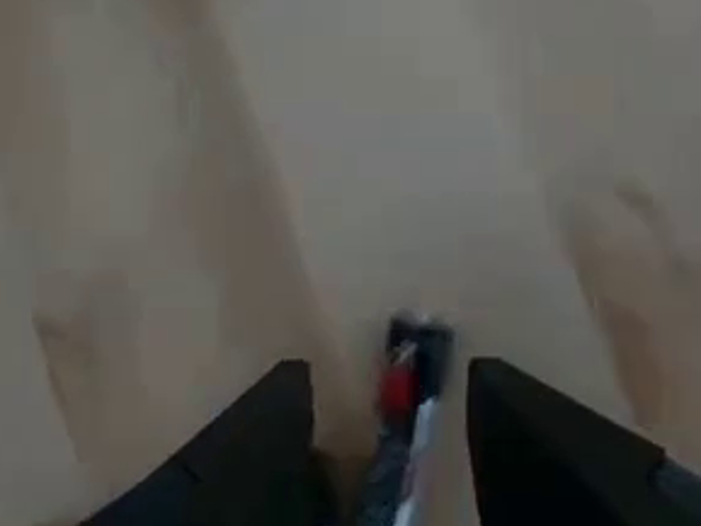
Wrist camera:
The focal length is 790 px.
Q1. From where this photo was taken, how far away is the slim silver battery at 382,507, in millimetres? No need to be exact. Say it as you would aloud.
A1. one hundred twenty-two millimetres

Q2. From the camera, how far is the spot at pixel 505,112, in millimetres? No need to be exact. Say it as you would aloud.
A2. one hundred twenty-eight millimetres

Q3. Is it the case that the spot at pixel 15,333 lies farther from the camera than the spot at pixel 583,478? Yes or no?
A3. yes

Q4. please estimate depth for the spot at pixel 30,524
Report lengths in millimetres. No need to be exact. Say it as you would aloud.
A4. one hundred thirty-nine millimetres

